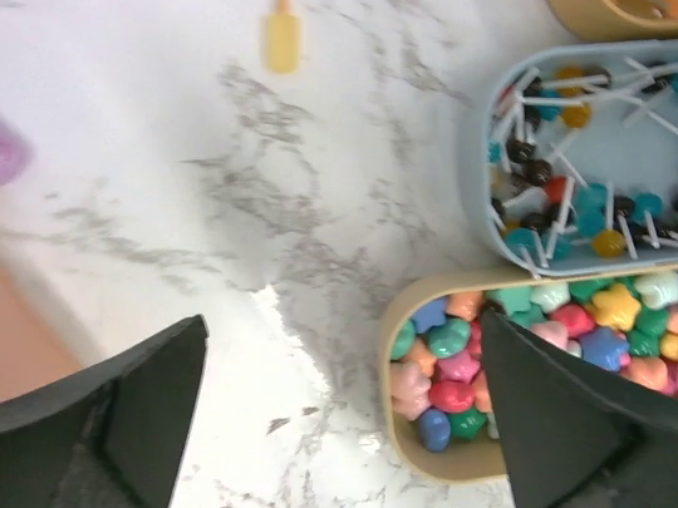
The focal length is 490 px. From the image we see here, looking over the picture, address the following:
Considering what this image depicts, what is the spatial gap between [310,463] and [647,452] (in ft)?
0.804

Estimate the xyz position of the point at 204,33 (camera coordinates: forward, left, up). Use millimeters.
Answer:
(244, 66, 109)

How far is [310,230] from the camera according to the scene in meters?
0.262

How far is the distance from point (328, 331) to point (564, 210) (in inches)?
5.45

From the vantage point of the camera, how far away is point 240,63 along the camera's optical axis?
0.811 feet

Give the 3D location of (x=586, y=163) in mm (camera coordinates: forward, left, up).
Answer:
(258, -132, 48)

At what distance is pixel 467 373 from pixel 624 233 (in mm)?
107

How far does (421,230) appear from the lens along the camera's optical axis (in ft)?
0.872

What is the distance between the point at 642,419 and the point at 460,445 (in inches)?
8.40

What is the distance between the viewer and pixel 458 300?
10.02 inches

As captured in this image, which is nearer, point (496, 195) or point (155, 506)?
point (155, 506)

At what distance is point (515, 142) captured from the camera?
0.245 m

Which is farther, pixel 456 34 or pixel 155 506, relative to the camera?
pixel 456 34

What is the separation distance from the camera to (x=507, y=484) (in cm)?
29.4

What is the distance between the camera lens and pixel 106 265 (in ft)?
0.847

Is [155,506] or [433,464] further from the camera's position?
[433,464]

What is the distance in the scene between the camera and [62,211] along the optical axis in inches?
9.95

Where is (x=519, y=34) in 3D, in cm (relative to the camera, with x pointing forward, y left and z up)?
(25.3, -9.3, 11.3)

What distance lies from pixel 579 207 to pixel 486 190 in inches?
2.65

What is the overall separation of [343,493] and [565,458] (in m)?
0.227

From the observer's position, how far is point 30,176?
0.817ft
